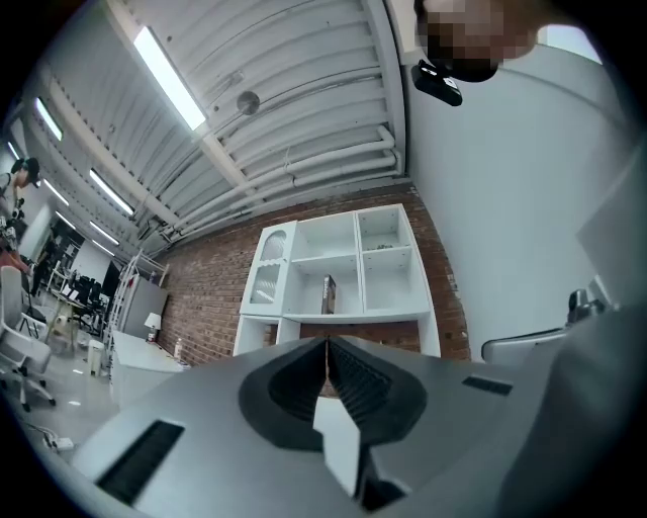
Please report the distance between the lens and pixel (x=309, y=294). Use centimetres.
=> 100.8
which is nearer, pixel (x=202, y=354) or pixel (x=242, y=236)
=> pixel (x=202, y=354)
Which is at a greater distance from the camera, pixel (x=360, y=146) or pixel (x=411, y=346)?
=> pixel (x=360, y=146)
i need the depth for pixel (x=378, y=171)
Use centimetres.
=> 129.2
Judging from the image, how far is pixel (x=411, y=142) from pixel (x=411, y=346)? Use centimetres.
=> 158.3
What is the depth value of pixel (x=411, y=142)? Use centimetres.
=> 104.1
